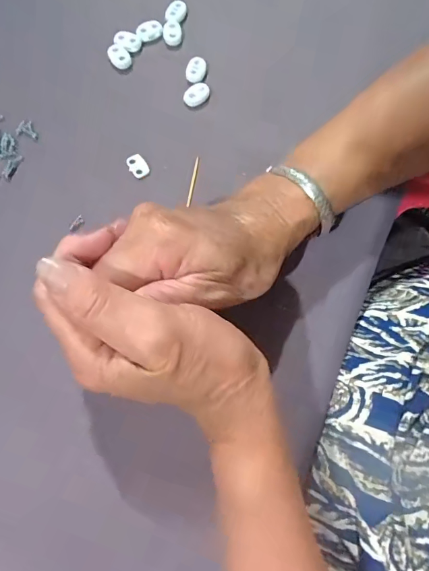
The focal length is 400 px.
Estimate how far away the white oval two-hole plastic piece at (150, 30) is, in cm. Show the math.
Opposite edges: (135, 31), (162, 31)
Physical size ~ 2.2 cm
Apparent size = 162 - 135 = 27 px
Distance = focal length * physical size / apparent size = 400 * 2.2 / 27 = 32.6 cm
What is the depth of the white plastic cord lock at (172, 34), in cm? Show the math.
Opposite edges: (172, 21), (172, 47)
Physical size ~ 2.2 cm
Apparent size = 47 - 21 = 26 px
Distance = focal length * physical size / apparent size = 400 * 2.2 / 26 = 33.8 cm
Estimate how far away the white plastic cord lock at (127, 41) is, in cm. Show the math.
Opposite edges: (115, 33), (140, 49)
Physical size ~ 2.4 cm
Apparent size = sqrt((140 - 115)**2 + (49 - 33)**2) = 30 px
Distance = focal length * physical size / apparent size = 400 * 2.4 / 30 = 32.0 cm
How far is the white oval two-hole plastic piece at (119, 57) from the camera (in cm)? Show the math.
Opposite edges: (109, 47), (129, 68)
Physical size ~ 2.4 cm
Apparent size = sqrt((129 - 109)**2 + (68 - 47)**2) = 29 px
Distance = focal length * physical size / apparent size = 400 * 2.4 / 29 = 33.1 cm
